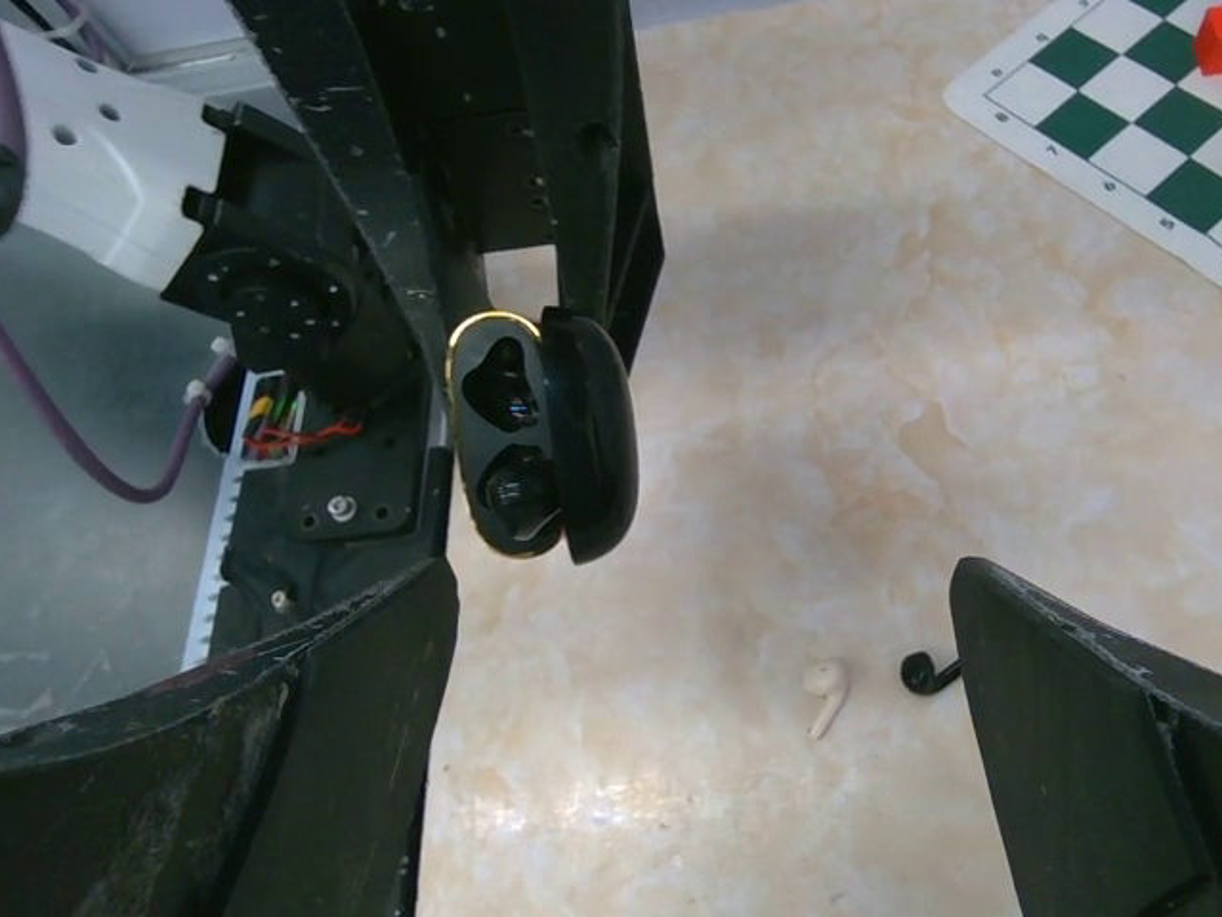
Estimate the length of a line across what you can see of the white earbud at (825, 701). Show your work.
Physical span: about 2.9 cm
Edge pixels: (825, 661), (825, 730)
Apparent span = 730 - 661 = 69 px
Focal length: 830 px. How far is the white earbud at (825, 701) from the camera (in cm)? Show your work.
Depth = focal length * physical span / apparent span = 830 * 2.9 / 69 = 34.9 cm
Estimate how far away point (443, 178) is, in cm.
20.5
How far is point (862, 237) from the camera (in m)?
0.45
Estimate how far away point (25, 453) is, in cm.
47.6
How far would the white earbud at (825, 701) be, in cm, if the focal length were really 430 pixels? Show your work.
Depth = focal length * physical span / apparent span = 430 * 2.9 / 69 = 18.1 cm
